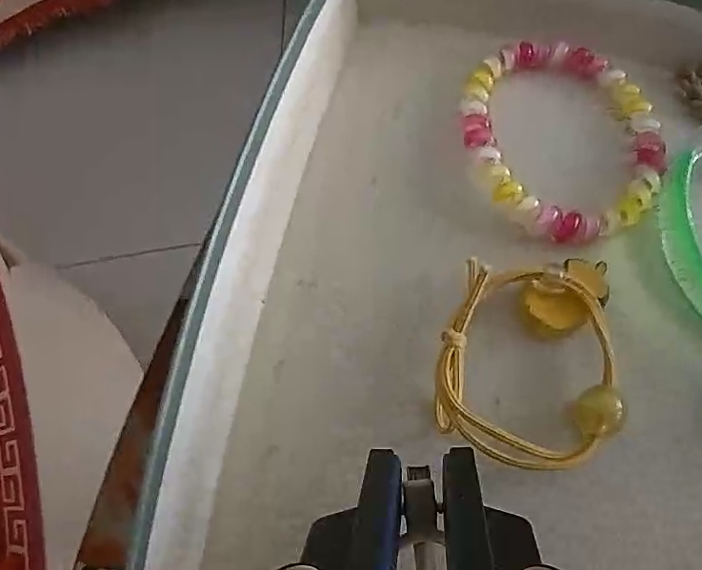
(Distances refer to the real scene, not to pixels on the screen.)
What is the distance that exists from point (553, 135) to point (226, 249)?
10.1 cm

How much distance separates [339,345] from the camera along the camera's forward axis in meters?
0.16

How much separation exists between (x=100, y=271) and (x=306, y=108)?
758 millimetres

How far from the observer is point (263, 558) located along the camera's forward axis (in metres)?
0.14

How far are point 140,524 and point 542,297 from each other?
113 millimetres

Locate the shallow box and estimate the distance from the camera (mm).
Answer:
(323,198), 174 mm

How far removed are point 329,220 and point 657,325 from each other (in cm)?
9.8

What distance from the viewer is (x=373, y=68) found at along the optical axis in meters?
0.19

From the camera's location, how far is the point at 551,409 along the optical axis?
141 mm

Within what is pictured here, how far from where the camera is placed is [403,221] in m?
0.17

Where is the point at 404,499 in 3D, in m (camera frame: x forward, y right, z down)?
(0.115, 0.010, 0.044)

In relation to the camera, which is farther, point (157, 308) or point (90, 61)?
point (90, 61)

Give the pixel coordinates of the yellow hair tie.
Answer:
(529,368)

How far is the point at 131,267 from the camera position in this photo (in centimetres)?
82.4

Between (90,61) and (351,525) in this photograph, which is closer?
(351,525)

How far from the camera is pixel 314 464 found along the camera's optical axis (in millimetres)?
149

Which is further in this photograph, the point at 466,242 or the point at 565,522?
the point at 466,242

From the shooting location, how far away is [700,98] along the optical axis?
16.2cm

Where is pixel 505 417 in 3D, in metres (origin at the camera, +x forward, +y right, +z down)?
(0.142, 0.039, 0.034)

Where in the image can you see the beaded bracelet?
[562, 142]
